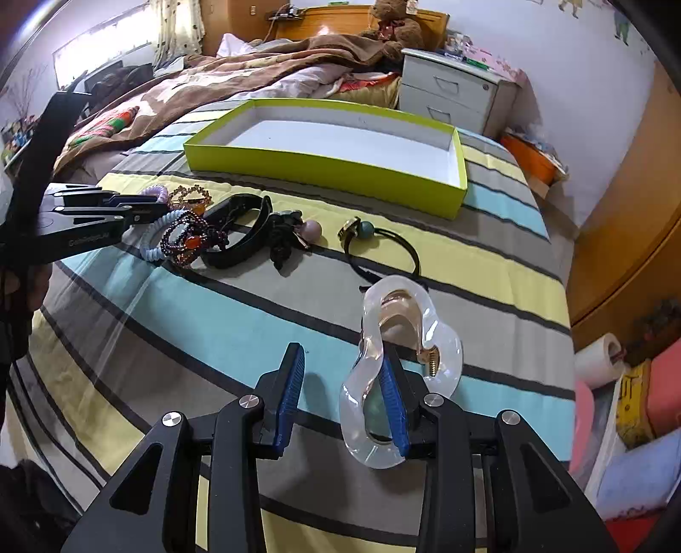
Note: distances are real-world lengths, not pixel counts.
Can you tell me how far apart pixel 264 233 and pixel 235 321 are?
0.202 feet

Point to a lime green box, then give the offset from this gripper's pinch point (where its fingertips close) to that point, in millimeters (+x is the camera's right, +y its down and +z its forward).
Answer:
[324, 164], offset (-13, -133, 64)

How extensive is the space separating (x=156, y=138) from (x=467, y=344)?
0.500m

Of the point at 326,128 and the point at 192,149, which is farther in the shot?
the point at 326,128

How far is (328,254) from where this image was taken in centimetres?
17.5

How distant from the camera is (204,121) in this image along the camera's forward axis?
1.064 feet

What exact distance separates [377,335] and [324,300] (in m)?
0.050

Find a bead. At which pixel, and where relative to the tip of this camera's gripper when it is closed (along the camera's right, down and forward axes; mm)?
[365,229], offset (17, -75, 46)

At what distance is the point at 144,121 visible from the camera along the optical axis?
49.2cm

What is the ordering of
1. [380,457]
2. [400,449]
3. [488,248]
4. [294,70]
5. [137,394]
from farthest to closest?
1. [294,70]
2. [488,248]
3. [137,394]
4. [380,457]
5. [400,449]

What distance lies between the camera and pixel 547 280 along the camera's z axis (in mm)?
171

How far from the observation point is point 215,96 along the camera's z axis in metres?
0.542

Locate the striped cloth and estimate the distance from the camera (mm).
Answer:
[213, 323], 144 mm

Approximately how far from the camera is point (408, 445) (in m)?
0.065

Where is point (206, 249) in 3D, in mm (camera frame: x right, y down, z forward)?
(-87, -24, 155)

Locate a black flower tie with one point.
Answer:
(285, 238)

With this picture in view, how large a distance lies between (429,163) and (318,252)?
174mm

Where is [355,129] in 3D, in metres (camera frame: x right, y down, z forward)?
(0.020, -0.193, 0.284)

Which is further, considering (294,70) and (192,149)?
(294,70)

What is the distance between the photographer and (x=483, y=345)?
14.2 centimetres

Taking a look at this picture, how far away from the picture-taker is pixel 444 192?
182 millimetres
